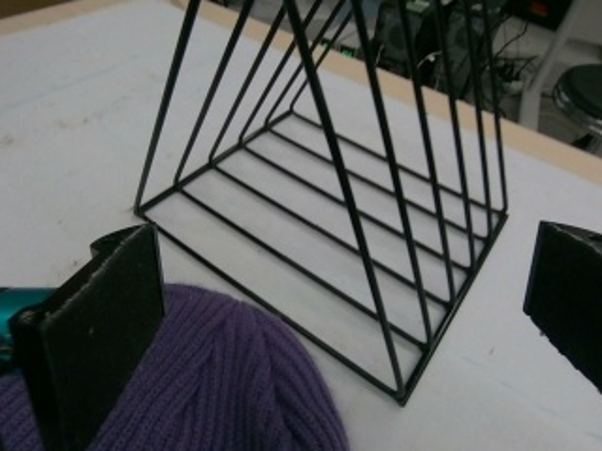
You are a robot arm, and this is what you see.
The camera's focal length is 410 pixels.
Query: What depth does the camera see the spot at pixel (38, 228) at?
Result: 9.7 in
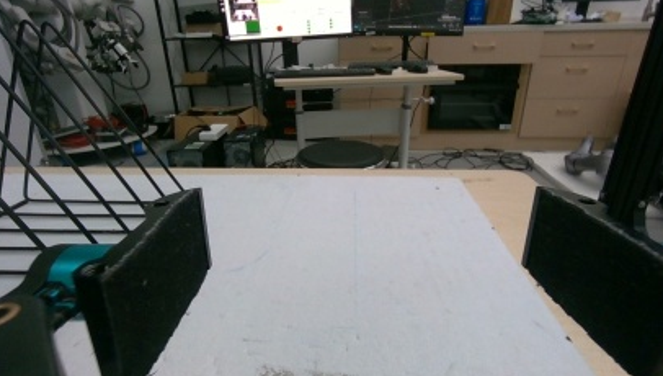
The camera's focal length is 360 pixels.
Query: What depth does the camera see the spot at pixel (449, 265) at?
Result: 10.5 in
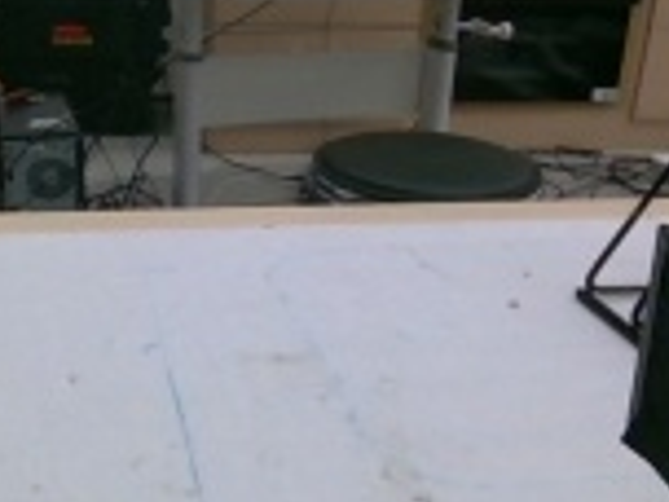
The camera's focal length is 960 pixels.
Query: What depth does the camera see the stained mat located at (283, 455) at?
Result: 11.3 in
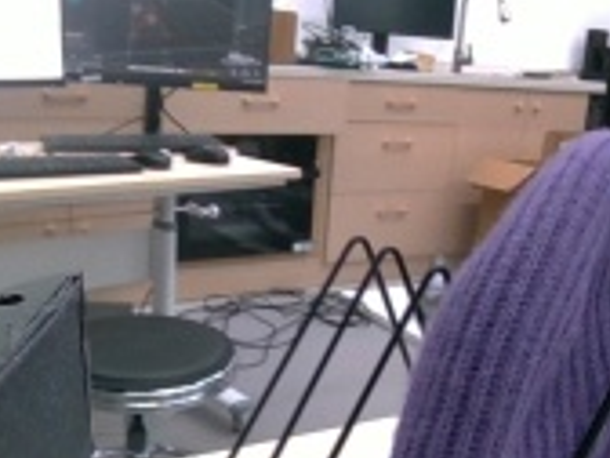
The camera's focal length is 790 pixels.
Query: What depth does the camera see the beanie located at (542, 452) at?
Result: 8.7 in
